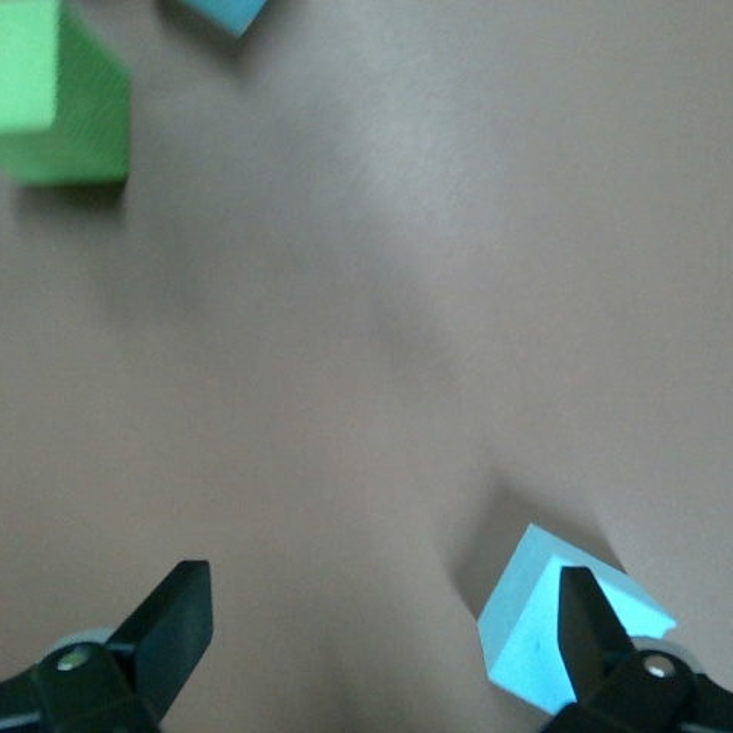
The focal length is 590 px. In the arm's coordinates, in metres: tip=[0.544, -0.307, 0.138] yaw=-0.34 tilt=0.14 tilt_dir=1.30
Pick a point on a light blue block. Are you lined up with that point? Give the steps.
Light blue block: at (518, 619)
Where the gripper would land: (407, 507)
Gap right in the picture ≈ 0.048 m
Gap up in the picture ≈ -0.038 m
Picture right, in the arm's axes = (cos(yaw), sin(yaw)) = (cos(-0.34), sin(-0.34)) = (0.943, -0.333)
Picture up, in the arm's axes = (-sin(yaw), cos(yaw)) = (0.333, 0.943)
Move = gap right × picture right + gap up × picture up = 0.048 × (0.943, -0.333) + (-0.038) × (0.333, 0.943) = (0.033, -0.052) m
Target = tip + move = (0.544, -0.307) + (0.033, -0.052) = (0.577, -0.359) m
Distance to move = √(0.033² + (-0.052)²) = 0.062 m
Lined up (within 0.02 m)? 0.062 ≥ 0.02, so no
